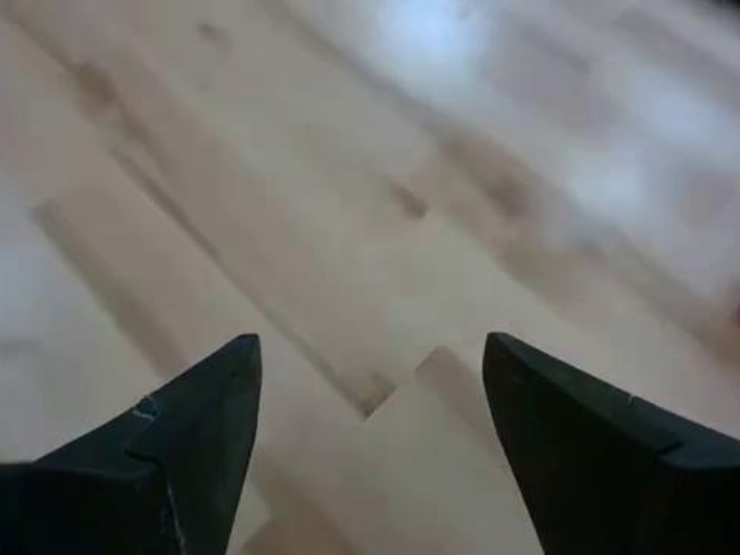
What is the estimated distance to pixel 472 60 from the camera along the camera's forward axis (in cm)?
27.8

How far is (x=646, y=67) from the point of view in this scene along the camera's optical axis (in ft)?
0.975

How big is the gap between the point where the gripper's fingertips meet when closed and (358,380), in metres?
0.081

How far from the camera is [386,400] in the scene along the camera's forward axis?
18.5cm

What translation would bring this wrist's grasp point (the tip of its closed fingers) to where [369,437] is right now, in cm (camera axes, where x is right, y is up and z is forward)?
(-0.4, -3.9, 6.9)

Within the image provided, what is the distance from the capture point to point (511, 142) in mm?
254

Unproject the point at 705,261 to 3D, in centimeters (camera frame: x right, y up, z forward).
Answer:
(15.2, 0.7, 23.7)

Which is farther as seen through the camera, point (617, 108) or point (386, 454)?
point (617, 108)

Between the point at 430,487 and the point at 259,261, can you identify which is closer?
the point at 430,487

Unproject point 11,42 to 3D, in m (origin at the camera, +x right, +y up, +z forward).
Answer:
(-0.181, 0.119, 0.238)

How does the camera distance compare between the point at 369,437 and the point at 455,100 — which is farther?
the point at 455,100

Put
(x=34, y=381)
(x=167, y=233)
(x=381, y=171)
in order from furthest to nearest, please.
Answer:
(x=381, y=171) > (x=167, y=233) > (x=34, y=381)

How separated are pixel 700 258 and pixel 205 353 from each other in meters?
0.221

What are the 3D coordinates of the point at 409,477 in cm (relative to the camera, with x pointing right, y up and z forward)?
(1.3, -6.9, 17.4)

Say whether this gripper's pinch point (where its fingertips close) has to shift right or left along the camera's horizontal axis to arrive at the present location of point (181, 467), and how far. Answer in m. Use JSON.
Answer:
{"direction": "left", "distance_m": 0.026}

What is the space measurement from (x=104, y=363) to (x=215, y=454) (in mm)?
127

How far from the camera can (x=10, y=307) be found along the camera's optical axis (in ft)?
0.587

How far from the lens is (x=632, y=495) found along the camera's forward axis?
6.5cm

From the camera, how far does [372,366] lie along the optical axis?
190mm

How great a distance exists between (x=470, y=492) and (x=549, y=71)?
0.226 meters

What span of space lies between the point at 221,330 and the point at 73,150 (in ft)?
0.365

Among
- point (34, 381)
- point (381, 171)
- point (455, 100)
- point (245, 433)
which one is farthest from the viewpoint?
point (455, 100)

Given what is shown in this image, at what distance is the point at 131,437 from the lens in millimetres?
61

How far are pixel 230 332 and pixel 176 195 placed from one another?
0.225 ft

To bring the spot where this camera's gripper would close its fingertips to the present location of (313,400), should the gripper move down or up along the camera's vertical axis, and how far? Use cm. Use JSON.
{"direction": "down", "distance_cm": 2.6}

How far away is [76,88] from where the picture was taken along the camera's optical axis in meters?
0.231

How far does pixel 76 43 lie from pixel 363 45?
148mm
